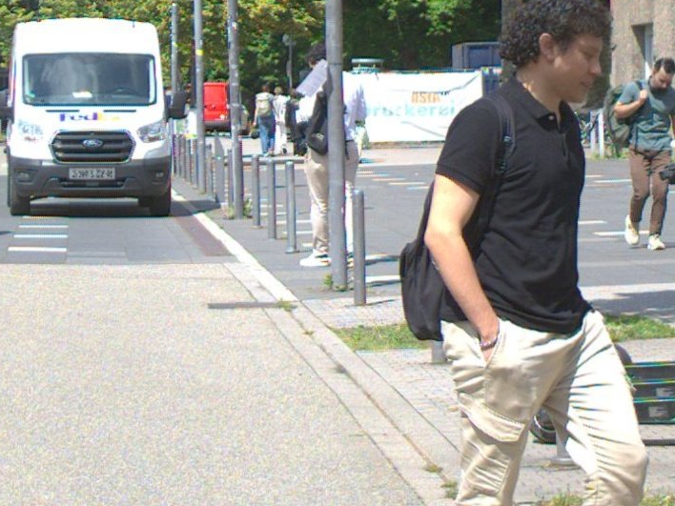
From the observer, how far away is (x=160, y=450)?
13.8m

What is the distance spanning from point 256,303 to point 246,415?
7.84 metres

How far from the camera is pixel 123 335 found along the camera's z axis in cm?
2004

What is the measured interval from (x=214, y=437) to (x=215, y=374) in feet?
10.1

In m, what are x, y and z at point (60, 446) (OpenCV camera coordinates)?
(-1.18, 0.82, 13.92)

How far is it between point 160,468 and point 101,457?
0.37 meters

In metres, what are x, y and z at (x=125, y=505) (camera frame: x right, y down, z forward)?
(-0.79, 0.93, 12.09)

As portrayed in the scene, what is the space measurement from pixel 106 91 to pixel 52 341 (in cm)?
2079

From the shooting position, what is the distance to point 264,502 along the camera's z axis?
12.2 m

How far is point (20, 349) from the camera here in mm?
19029

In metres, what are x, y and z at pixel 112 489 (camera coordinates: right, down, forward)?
(-0.86, 0.90, 12.60)

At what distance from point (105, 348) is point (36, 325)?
5.33ft

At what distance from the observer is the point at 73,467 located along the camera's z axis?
43.5 feet

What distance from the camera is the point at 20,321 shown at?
831 inches

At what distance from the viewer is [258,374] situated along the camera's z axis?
685 inches

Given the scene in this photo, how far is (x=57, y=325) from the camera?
68.0 ft

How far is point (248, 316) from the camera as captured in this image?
2162 cm

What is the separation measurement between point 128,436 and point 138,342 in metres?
5.41
